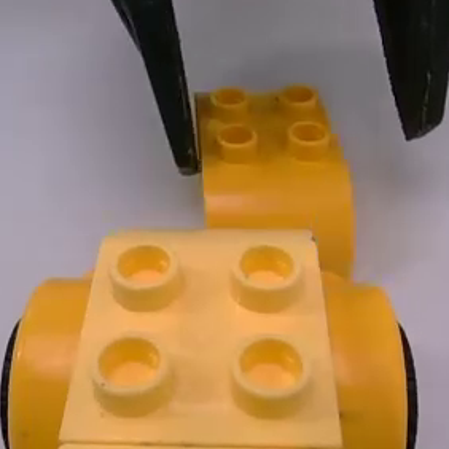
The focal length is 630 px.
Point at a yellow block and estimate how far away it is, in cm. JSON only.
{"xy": [274, 167], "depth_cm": 13.7}
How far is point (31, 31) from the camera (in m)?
0.223
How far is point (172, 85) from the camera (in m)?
0.133
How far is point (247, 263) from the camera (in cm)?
8.5
